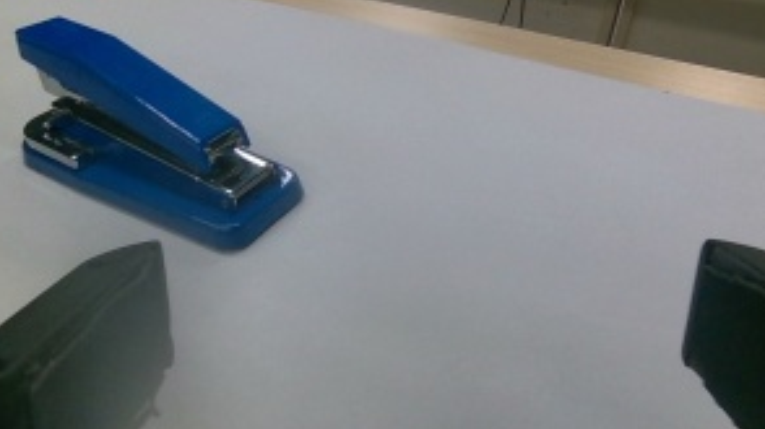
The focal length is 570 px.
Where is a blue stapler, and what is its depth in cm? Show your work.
Location: (134, 139)
Endpoints: (116, 204), (175, 80)
Span in pixels = √((175 - 116)² + (204 - 80)²) = 137 px
Real span ≈ 5.6 cm
Distance from the camera = focal length · real span / span in pixels = 570 · 5.6 / 137 = 23.3 cm
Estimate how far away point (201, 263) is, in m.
0.212
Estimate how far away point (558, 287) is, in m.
0.203
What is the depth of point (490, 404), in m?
0.167
